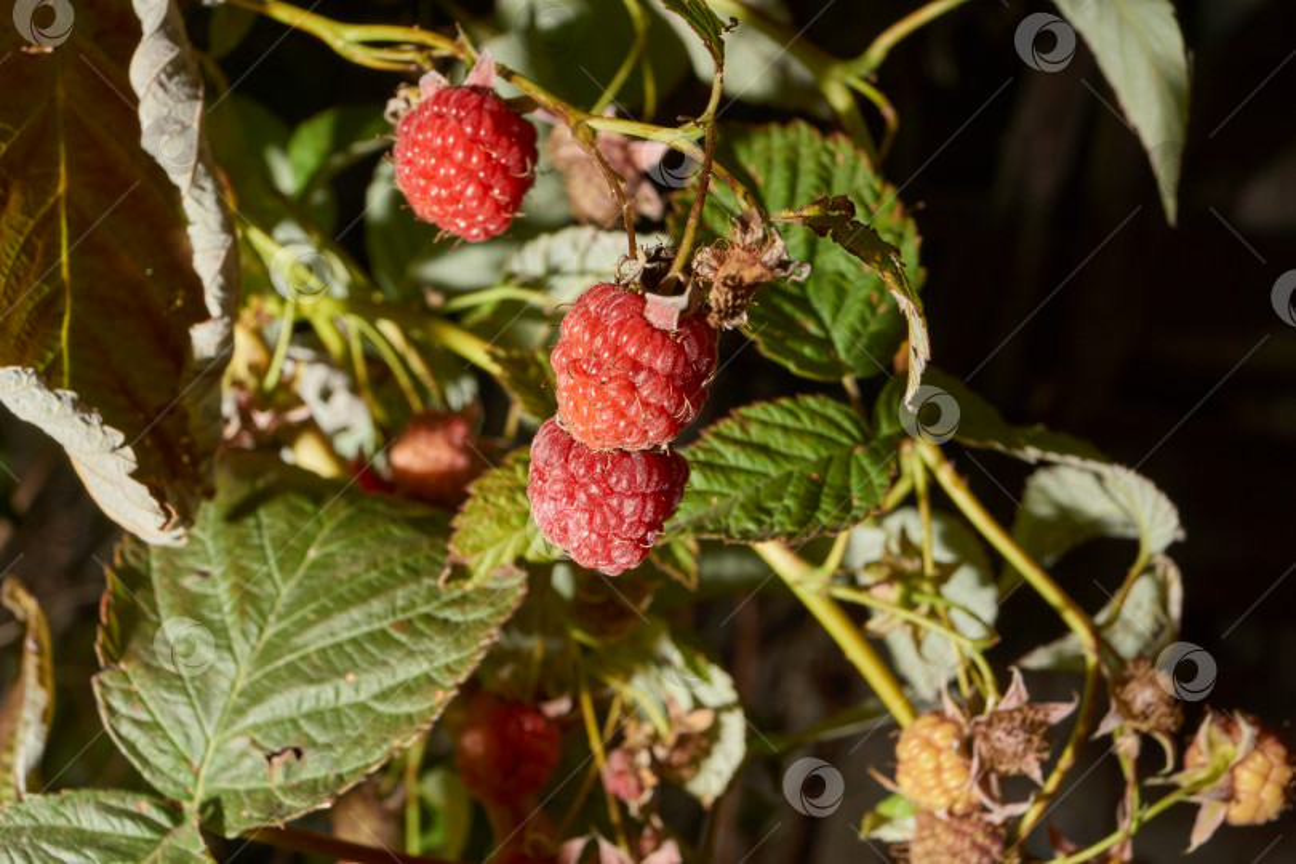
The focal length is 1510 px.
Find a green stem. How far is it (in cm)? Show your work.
Pixel: (1050, 599)
Opposite edges: (925, 442), (1076, 756)
Size in the image = sqrt((1076 - 925)**2 + (756 - 442)**2) = 348 px
Actual size ~ 5.1 cm
Depth = focal length * actual size / size in the image = 1510 * 5.1 / 348 = 22.1 cm
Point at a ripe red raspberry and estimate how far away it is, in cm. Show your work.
Pixel: (629, 372)
Opposite edges: (557, 344), (704, 400)
Size in the image = sqrt((704 - 557)**2 + (400 - 344)**2) = 157 px
Actual size ~ 1.7 cm
Depth = focal length * actual size / size in the image = 1510 * 1.7 / 157 = 16.4 cm
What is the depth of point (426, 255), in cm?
28.1
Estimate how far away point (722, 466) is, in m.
0.215
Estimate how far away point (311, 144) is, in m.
0.272
